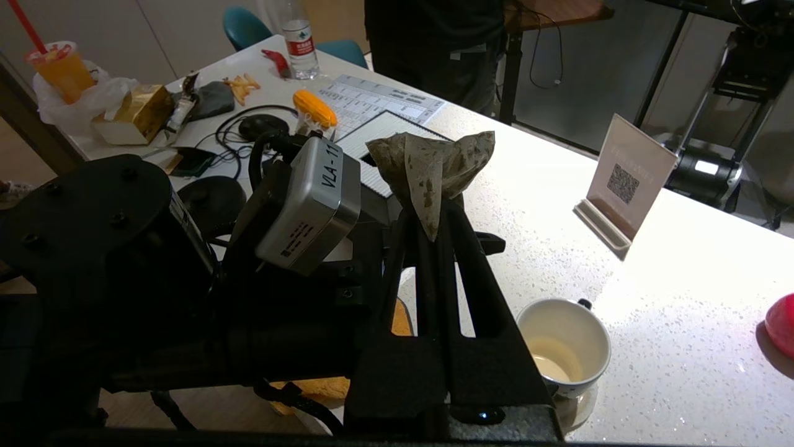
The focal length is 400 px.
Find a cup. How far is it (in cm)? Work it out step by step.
Location: (59, 66)
Opposite edges: (47, 82), (78, 52)
Apparent size = √((78 - 47)² + (82 - 52)²) = 43 px
Actual size ≈ 8.4 cm
Distance from the camera = focal length × actual size / apparent size = 400 × 8.4 / 43 = 78.1 cm
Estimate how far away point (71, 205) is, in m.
0.153
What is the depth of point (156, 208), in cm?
15.5
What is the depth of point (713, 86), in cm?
118.5
